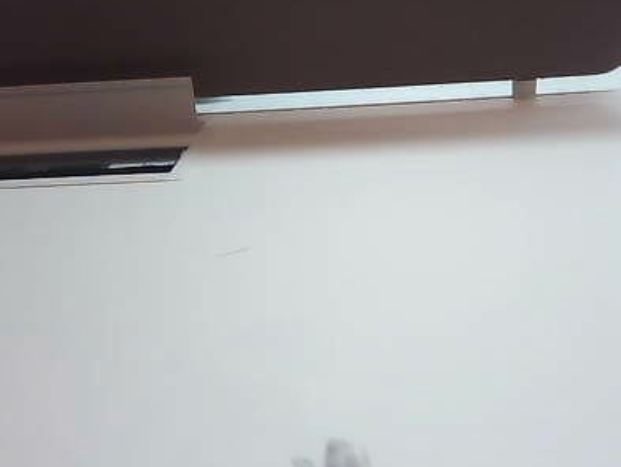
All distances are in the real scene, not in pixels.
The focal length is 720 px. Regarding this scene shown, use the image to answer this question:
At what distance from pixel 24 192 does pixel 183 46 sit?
0.199 metres

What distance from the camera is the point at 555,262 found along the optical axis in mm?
446

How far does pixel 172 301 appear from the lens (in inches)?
18.45

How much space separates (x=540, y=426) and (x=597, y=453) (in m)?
0.028

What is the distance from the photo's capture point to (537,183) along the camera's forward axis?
1.787ft

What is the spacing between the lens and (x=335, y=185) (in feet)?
1.921

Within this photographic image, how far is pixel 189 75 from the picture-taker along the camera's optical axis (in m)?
0.726

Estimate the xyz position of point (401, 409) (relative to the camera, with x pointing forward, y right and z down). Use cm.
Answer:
(35.6, 4.5, 8.6)

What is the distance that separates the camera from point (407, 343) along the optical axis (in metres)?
0.398

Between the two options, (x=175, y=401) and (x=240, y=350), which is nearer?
(x=175, y=401)

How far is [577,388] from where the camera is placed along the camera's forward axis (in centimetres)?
35.0

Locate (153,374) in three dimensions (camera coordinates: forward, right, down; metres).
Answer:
(0.407, -0.084, 0.076)

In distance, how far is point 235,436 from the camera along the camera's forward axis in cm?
35.7

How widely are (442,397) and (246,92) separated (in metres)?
0.451

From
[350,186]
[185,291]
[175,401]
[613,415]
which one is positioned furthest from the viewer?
[350,186]

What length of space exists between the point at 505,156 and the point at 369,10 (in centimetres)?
19.5

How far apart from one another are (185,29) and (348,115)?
6.91 inches

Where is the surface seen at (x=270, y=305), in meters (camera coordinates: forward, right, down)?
(0.448, -0.024, 0.044)

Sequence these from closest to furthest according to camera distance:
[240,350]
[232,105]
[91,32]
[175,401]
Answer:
[175,401], [240,350], [91,32], [232,105]

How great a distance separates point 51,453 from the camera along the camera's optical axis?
1.203 feet

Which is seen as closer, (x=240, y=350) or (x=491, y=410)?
(x=491, y=410)

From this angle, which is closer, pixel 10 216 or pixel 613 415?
pixel 613 415

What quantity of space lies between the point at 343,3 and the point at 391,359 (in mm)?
395
